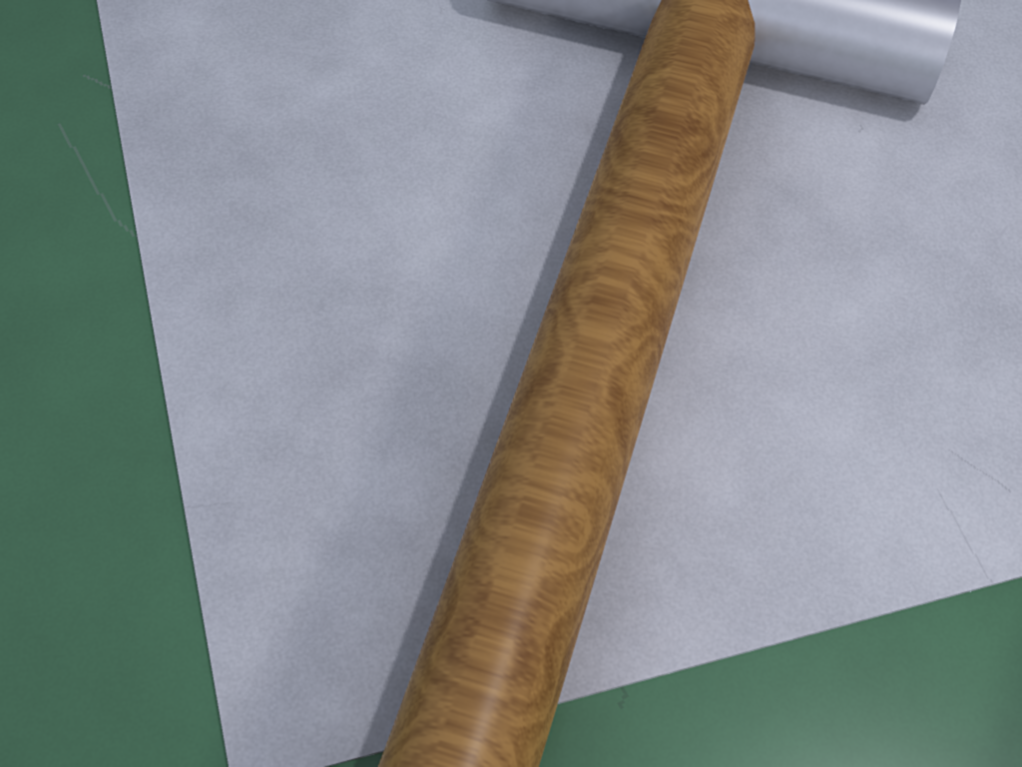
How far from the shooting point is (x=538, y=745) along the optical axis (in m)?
0.21

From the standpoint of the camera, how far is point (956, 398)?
27.0cm

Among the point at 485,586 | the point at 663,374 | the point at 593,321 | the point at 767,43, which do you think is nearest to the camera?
the point at 485,586

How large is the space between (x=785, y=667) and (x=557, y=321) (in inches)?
3.04

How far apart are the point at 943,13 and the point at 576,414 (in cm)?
13.8

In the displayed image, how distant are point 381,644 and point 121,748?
48 mm

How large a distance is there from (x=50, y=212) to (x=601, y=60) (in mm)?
135

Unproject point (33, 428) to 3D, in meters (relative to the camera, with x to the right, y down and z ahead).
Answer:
(-0.096, 0.009, 0.260)

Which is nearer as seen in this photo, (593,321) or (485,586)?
(485,586)

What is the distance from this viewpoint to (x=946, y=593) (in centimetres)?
24.6

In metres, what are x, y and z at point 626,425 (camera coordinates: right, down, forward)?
(0.021, 0.008, 0.240)

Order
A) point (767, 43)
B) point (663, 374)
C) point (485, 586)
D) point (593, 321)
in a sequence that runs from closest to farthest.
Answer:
point (485, 586)
point (593, 321)
point (663, 374)
point (767, 43)

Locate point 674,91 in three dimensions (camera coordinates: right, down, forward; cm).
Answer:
(3.5, -6.3, 27.9)

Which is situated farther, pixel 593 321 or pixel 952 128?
pixel 952 128

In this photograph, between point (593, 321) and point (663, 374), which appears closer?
point (593, 321)

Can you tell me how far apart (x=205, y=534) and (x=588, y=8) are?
6.12 inches

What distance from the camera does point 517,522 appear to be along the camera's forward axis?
0.732 ft

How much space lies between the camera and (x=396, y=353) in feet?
0.89

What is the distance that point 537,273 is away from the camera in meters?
0.28

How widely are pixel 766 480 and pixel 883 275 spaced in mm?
61

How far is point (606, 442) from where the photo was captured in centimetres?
23.5

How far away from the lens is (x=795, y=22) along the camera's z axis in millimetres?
300

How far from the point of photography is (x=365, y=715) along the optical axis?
230 millimetres
